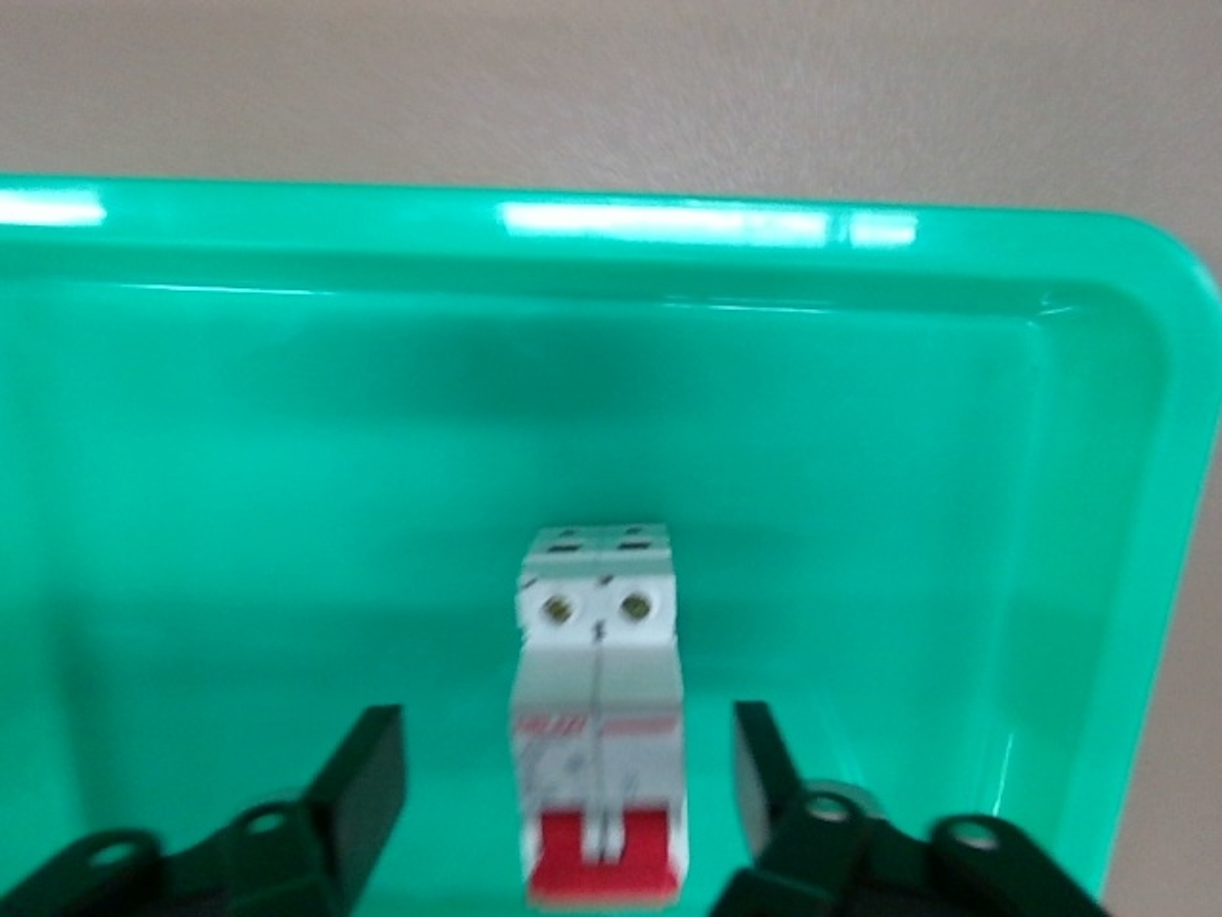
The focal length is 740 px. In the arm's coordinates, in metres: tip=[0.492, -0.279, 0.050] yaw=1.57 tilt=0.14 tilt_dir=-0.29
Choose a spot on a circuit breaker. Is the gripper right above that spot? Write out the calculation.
Circuit breaker: at (596, 707)
Going straight down, the gripper lands at: (566, 730)
Offset right in the image ≈ 0.007 m
Offset up in the image ≈ 0.013 m
Image right, in the arm's axes = (cos(yaw), sin(yaw)) = (cos(1.57), sin(1.57)) = (0.001, 1.000)
Image up, in the arm's axes = (-sin(yaw), cos(yaw)) = (-1.000, 0.001)
Move = offset right * image right + offset up * image up = 0.007 * (0.001, 1.000) + 0.013 * (-1.000, 0.001) = (-0.013, 0.007) m
New position = tip + move = (0.492, -0.279) + (-0.013, 0.007) = (0.479, -0.272) m
Distance to move = sqrt((-0.013)^2 + 0.007^2) = 0.015 m
Lined up (within 0.02 m)? 0.015 < 0.02, so yes
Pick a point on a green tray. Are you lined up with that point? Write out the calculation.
Green tray: at (913, 430)
Going straight down, the gripper lands at: (566, 730)
Offset right in the image ≈ 0.089 m
Offset up in the image ≈ 0.057 m
Image right, in the arm's axes = (cos(yaw), sin(yaw)) = (cos(1.57), sin(1.57)) = (0.001, 1.000)
Image up, in the arm's axes = (-sin(yaw), cos(yaw)) = (-1.000, 0.001)
Move = offset right * image right + offset up * image up = 0.089 * (0.001, 1.000) + 0.057 * (-1.000, 0.001) = (-0.057, 0.089) m
New position = tip + move = (0.492, -0.279) + (-0.057, 0.089) = (0.435, -0.190) m
Distance to move = sqrt((-0.057)^2 + 0.089^2) = 0.106 m
Lined up (within 0.02 m)? 0.106 >= 0.02, so no
